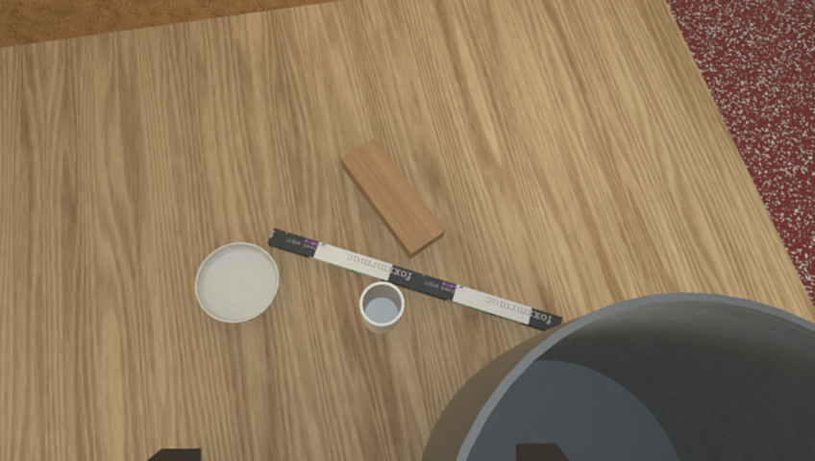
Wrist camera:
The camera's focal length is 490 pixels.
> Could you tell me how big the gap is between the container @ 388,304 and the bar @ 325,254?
Roughly 1.1 cm.
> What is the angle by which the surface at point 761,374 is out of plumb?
Roughly 2 deg.
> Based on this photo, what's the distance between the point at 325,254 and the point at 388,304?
Roughly 6.4 cm.
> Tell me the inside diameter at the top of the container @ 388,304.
Roughly 2.7 cm.
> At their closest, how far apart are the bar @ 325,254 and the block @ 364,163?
Roughly 1.0 cm.
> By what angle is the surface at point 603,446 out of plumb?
Roughly 90 deg.
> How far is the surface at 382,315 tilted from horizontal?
Roughly 0 deg.
